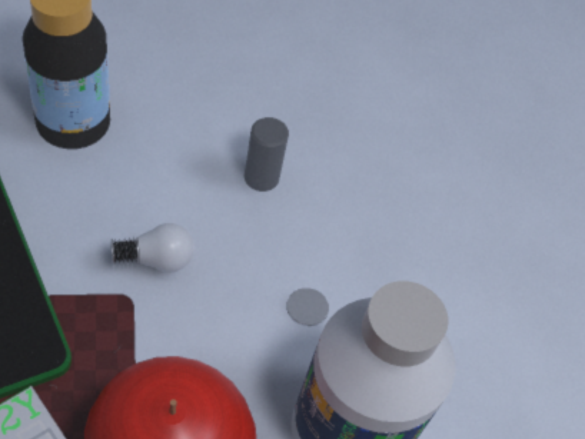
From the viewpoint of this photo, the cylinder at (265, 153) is fifty centimetres away.
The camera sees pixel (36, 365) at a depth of forty-four centimetres.
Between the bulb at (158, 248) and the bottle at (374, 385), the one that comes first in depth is the bottle.
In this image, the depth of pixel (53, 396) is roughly forty-four centimetres.
